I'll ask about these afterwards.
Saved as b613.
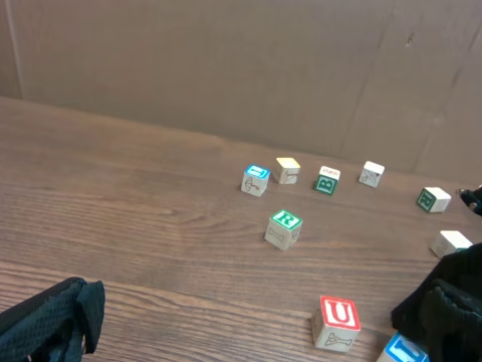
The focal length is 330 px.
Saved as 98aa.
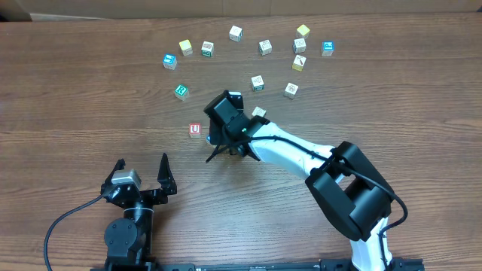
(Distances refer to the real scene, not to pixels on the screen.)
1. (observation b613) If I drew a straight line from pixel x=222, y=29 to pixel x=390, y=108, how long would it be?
That's roughly 31.8 cm.
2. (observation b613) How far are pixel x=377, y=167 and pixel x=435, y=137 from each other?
Approximately 14.7 cm.
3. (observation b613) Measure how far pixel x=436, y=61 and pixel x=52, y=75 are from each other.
It comes to 68.2 cm.
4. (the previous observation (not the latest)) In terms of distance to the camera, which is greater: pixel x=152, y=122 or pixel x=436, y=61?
Pixel x=152, y=122 is more distant.
